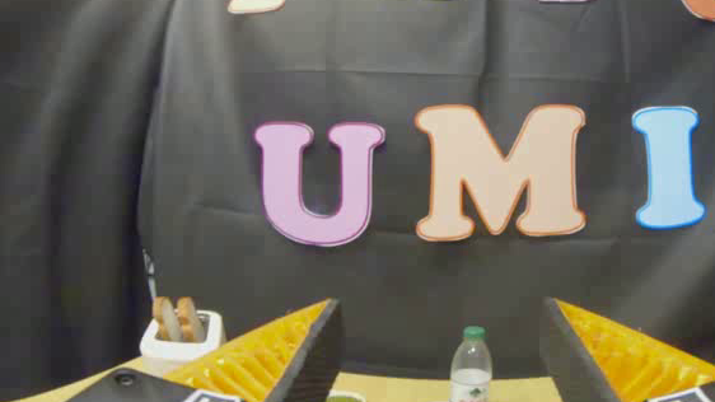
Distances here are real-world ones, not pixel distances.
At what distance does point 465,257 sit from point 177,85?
881mm

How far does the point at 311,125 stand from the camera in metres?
0.919

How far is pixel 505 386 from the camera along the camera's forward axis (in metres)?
0.692

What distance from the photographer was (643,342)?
0.312 ft

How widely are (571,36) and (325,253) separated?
0.774 m

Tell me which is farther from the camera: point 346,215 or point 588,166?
point 346,215

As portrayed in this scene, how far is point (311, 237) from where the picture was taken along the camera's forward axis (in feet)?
2.970

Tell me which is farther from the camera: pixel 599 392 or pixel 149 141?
pixel 149 141

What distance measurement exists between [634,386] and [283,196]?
0.882 m

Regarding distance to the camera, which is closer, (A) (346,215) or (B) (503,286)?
(B) (503,286)

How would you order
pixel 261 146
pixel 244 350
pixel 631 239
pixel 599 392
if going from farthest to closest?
pixel 261 146 → pixel 631 239 → pixel 244 350 → pixel 599 392

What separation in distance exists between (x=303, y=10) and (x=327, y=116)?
33.7 cm

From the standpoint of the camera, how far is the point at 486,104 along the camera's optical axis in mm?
813

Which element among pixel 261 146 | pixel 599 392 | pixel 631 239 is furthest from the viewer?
pixel 261 146

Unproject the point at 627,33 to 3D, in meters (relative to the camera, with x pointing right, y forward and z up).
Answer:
(0.589, 0.709, 0.419)

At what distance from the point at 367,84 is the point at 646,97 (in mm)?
623

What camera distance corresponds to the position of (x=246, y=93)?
97.3 cm

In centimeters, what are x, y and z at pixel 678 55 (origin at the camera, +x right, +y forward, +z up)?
(70.6, 67.0, 35.9)

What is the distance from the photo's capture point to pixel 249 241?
0.947 metres

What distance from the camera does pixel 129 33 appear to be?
0.978m

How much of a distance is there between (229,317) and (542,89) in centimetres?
93.9

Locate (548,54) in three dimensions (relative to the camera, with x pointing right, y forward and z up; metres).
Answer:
(0.404, 0.773, 0.360)

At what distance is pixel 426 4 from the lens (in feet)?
2.817
